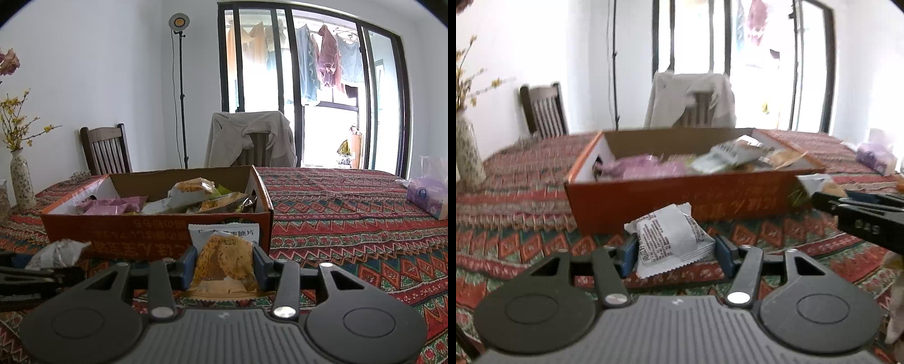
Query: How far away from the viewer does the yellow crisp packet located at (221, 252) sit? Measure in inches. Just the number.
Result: 5.3
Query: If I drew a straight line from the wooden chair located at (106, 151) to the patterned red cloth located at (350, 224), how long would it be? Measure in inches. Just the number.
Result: 46.1
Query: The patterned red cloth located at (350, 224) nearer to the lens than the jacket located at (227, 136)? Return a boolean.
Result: True
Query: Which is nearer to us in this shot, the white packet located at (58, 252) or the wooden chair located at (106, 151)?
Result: white packet
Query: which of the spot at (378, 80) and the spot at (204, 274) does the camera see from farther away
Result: spot at (378, 80)
